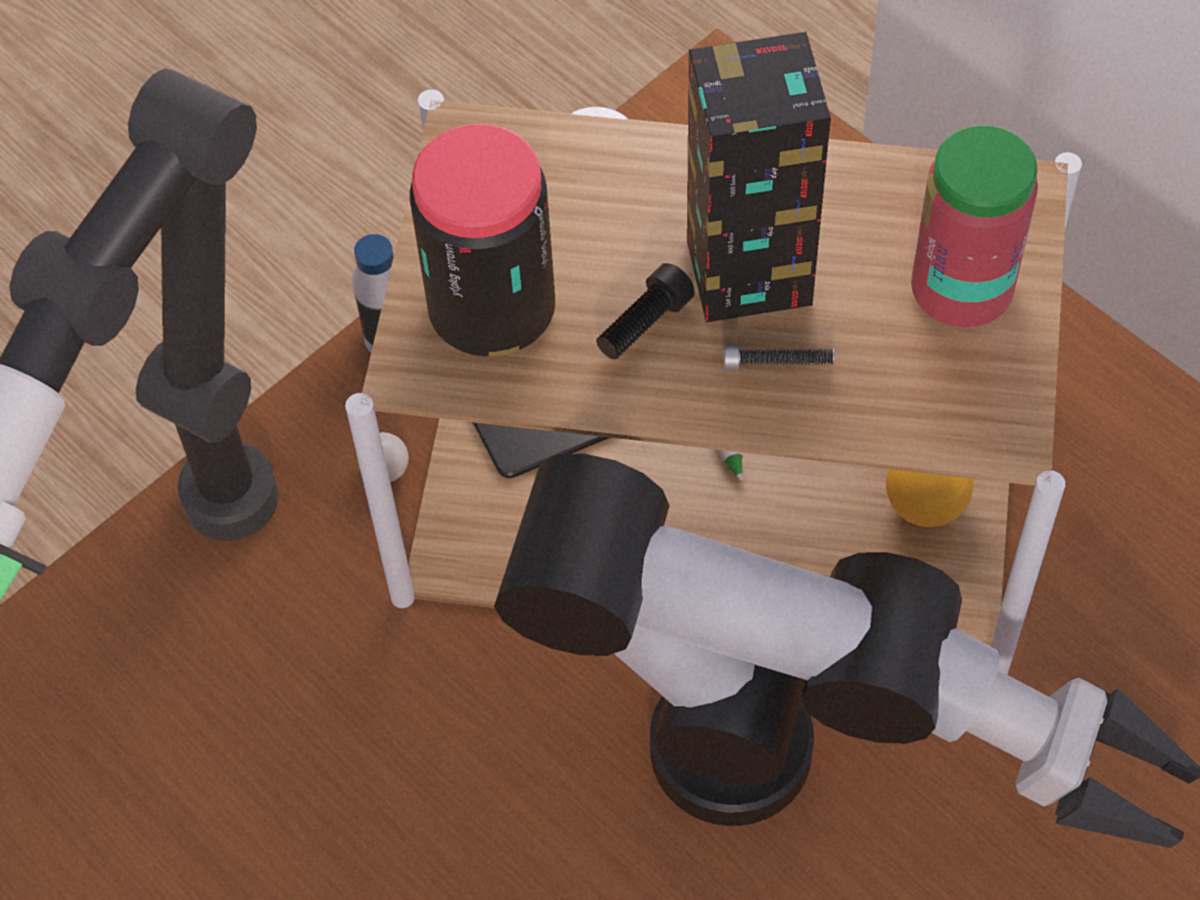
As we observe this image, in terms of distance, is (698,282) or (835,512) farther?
(835,512)

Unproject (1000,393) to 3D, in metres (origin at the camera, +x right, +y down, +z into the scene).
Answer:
(0.263, -0.037, 1.491)

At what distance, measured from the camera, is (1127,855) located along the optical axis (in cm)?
162.4

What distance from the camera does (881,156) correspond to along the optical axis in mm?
1591

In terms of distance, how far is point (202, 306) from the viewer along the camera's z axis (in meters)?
1.563

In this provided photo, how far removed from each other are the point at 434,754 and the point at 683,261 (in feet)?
1.364

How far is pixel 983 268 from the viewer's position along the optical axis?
4.762 feet

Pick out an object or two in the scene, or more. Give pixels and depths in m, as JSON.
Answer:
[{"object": "jar", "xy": [483, 239], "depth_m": 1.401}, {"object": "bolt", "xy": [774, 356], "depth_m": 1.494}]

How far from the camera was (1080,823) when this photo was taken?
1527 mm

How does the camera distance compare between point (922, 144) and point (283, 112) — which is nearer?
point (922, 144)

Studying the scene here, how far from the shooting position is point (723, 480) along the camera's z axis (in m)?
1.781

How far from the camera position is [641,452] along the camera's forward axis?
5.893 feet

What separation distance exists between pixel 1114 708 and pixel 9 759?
80.1 cm

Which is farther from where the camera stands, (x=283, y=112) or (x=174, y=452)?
(x=283, y=112)

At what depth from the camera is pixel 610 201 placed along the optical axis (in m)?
1.578

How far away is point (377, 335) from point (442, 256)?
12.6 cm

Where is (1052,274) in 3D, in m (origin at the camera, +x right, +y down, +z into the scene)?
(0.306, -0.119, 1.537)

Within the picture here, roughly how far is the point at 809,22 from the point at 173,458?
96.8 cm
